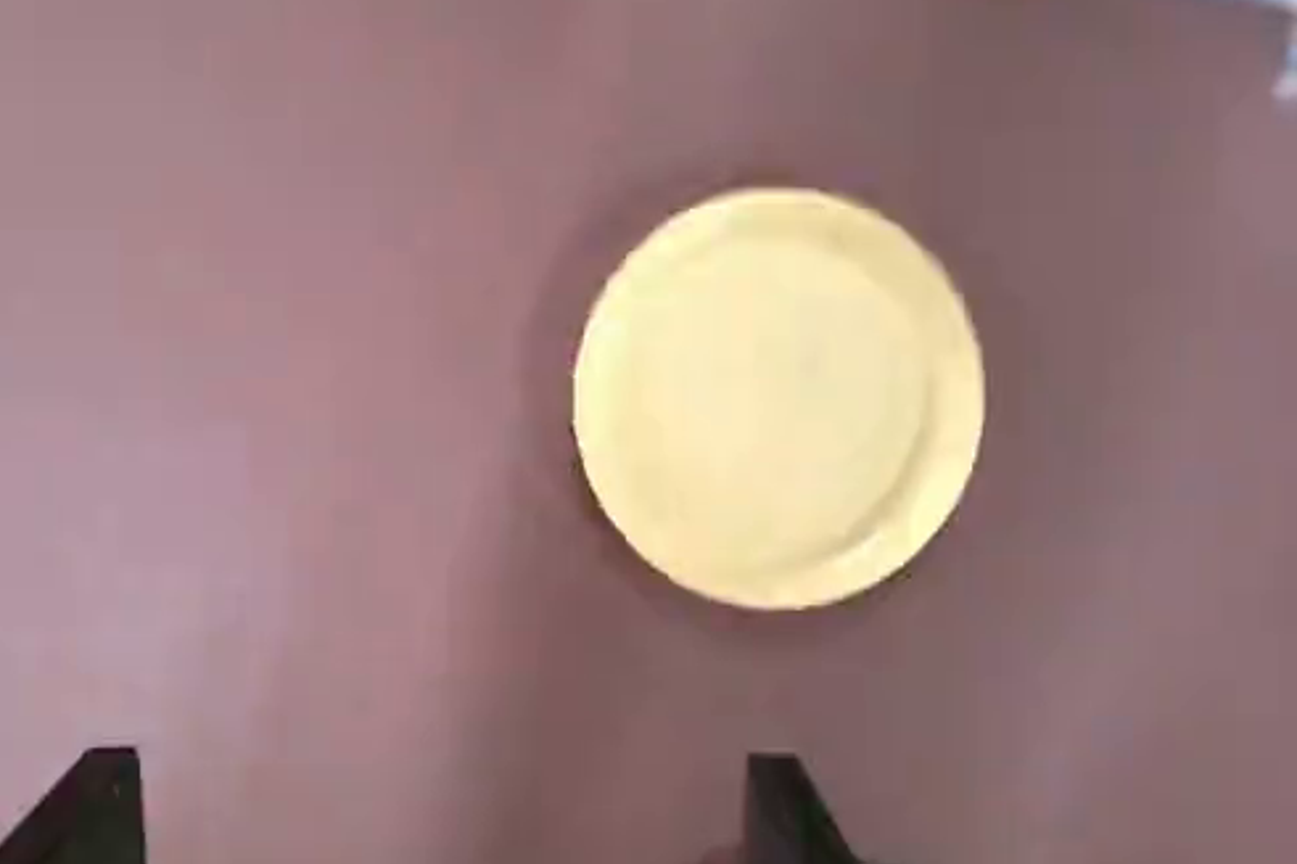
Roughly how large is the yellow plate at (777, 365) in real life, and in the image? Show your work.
True span ≈ 18.7 cm
Edge pixels: (779, 191), (779, 606)
Span in the image = 606 - 191 = 415 px
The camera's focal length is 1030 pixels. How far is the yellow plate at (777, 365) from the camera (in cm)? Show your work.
Distance from the camera = focal length · true span / span in the image = 1030 · 18.7 / 415 = 46.4 cm
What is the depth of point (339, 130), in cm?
46.3
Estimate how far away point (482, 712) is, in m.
0.469
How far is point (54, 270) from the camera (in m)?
0.455
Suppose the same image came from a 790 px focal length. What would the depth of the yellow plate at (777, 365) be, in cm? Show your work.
Distance from the camera = focal length · true span / span in the image = 790 · 18.7 / 415 = 35.6 cm
